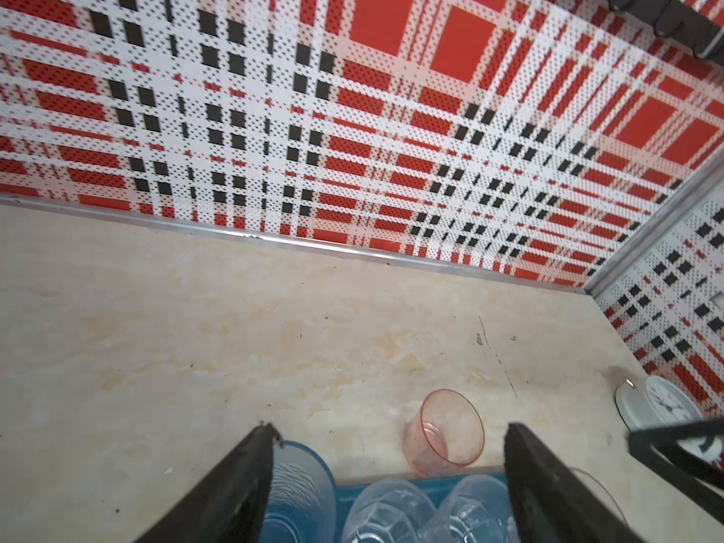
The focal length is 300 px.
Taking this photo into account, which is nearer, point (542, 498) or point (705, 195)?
point (542, 498)

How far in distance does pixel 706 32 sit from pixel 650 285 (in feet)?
1.550

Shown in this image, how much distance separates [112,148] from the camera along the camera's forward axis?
0.473 m

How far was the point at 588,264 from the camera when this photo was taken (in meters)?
0.706

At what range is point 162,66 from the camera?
1.335ft

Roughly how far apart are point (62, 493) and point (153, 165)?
39.8 cm

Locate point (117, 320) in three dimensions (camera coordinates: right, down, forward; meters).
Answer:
(-0.292, 0.054, 0.395)

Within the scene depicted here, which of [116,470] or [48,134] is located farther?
[48,134]

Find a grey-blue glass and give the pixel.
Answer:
[300, 489]

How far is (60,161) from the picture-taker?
47.9 centimetres

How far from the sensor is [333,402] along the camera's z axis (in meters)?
0.388

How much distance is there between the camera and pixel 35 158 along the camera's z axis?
0.471 metres

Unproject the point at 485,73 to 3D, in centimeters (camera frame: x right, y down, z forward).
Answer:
(18.3, -27.2, 43.0)

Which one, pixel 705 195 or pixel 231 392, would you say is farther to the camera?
pixel 705 195

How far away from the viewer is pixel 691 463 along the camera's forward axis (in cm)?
20.5

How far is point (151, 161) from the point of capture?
1.619 ft

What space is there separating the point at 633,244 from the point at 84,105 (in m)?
1.031

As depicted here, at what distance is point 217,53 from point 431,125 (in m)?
0.309
